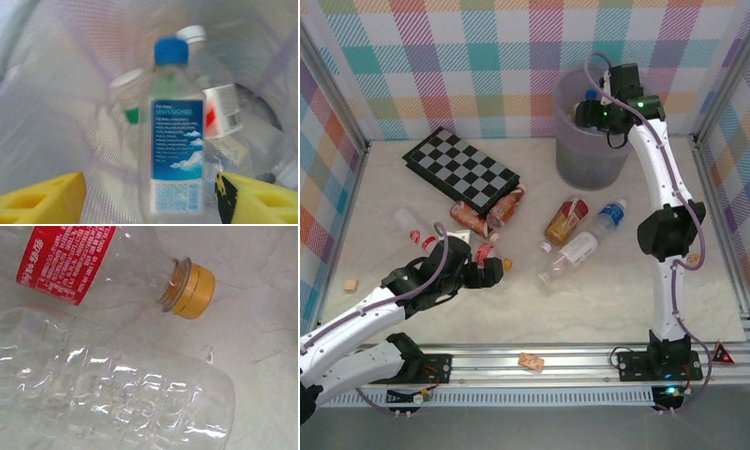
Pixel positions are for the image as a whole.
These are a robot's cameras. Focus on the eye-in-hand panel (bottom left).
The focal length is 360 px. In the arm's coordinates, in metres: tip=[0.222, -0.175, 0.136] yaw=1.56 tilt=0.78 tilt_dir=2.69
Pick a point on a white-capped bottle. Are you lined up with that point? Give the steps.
White-capped bottle: at (75, 386)
Going straight down, the gripper lands at: (100, 408)
Offset right in the picture ≈ -0.011 m
Offset up in the picture ≈ 0.010 m
Picture right, in the arm's axes = (cos(yaw), sin(yaw)) = (cos(1.56), sin(1.56)) = (0.011, 1.000)
Picture up, in the arm's axes = (-sin(yaw), cos(yaw)) = (-1.000, 0.011)
Move = offset right × picture right + offset up × picture up = -0.011 × (0.011, 1.000) + 0.010 × (-1.000, 0.011) = (-0.010, -0.011) m
Goal = tip + move = (0.222, -0.175) + (-0.010, -0.011) = (0.212, -0.186) m
Length of the move = √((-0.010)² + (-0.011)²) = 0.015 m
Lined up (within 0.02 m)? 0.015 < 0.02, so yes
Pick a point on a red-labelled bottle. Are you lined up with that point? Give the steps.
Red-labelled bottle: at (65, 237)
Going straight down, the gripper lands at: (100, 408)
Offset right in the picture ≈ -0.021 m
Offset up in the picture ≈ 0.070 m
Picture right, in the arm's axes = (cos(yaw), sin(yaw)) = (cos(1.56), sin(1.56)) = (0.011, 1.000)
Picture up, in the arm's axes = (-sin(yaw), cos(yaw)) = (-1.000, 0.011)
Move = offset right × picture right + offset up × picture up = -0.021 × (0.011, 1.000) + 0.070 × (-1.000, 0.011) = (-0.070, -0.020) m
Goal = tip + move = (0.222, -0.175) + (-0.070, -0.020) = (0.152, -0.195) m
Length of the move = √((-0.070)² + (-0.020)²) = 0.073 m
Lined up (within 0.02 m)? 0.073 ≥ 0.02, so no
